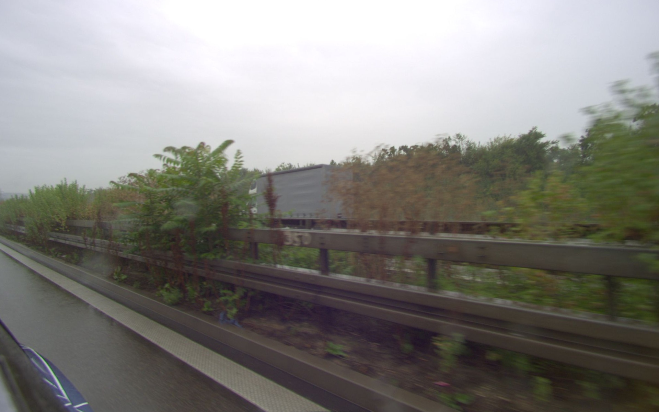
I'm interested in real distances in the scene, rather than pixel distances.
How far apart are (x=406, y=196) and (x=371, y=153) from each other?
819mm

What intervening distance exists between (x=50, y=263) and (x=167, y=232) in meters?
6.13

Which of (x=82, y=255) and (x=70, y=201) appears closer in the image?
(x=82, y=255)

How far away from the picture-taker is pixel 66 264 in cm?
915

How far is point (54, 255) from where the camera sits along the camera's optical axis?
1020 cm

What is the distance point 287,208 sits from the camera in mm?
5329

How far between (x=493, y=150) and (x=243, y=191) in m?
25.7

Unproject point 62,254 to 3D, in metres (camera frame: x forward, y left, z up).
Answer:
(10.58, 8.09, -1.51)

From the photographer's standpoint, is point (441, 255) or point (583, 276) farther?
point (441, 255)

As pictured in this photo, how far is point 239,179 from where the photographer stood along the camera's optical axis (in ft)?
18.7

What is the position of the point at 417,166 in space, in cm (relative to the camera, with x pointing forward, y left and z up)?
(375, -102, 40)

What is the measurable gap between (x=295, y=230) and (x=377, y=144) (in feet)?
4.73

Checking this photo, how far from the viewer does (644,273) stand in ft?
6.69

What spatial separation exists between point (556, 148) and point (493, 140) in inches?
163

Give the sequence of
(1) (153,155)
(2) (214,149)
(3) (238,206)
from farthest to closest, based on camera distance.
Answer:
(1) (153,155)
(3) (238,206)
(2) (214,149)

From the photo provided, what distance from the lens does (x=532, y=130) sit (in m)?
25.0

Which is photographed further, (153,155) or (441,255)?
(153,155)

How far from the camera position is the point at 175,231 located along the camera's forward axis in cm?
576

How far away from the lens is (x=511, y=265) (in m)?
2.57

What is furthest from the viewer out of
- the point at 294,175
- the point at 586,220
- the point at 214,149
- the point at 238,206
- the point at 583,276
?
the point at 294,175

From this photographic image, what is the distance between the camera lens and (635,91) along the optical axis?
198 cm

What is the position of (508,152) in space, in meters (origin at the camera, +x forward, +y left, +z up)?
(25.10, -13.48, 3.74)

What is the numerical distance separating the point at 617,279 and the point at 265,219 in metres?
3.94
